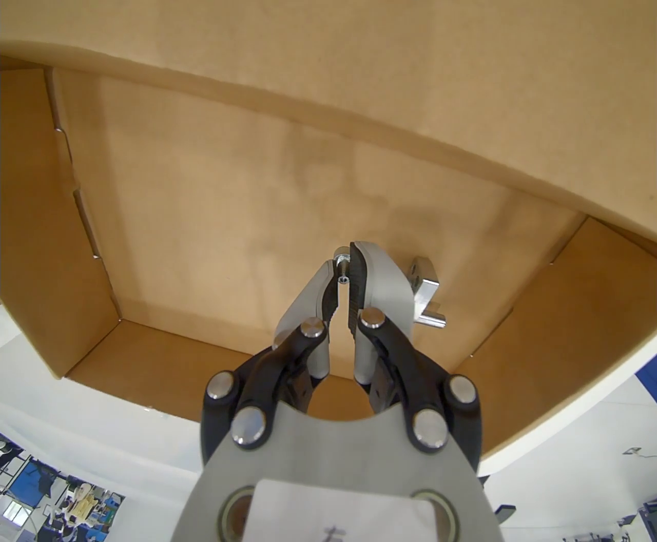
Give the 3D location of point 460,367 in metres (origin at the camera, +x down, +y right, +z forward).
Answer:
(0.089, 0.102, 0.203)

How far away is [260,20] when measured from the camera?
2.07 inches

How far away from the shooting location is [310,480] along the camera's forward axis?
0.165 feet

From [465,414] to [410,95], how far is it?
8.2 centimetres

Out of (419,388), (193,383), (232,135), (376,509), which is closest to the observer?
(376,509)

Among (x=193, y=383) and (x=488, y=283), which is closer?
(x=488, y=283)

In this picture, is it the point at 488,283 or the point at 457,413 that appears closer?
the point at 457,413

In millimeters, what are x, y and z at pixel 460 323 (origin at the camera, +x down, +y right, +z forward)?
(46, 89, 179)

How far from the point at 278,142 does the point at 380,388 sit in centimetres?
12.1

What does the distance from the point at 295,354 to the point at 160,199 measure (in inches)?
5.34

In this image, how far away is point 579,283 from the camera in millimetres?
126

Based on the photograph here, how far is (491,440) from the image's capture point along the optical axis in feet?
0.499

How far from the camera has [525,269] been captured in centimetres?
15.0

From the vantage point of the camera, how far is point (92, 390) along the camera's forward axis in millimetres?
170

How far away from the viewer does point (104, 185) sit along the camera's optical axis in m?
0.143

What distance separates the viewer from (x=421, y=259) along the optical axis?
15.0 cm

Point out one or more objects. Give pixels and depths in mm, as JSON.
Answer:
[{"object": "screw", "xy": [341, 267], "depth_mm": 127}, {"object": "chunky metal bracket", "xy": [425, 293], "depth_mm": 139}]

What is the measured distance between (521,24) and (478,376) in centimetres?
20.1
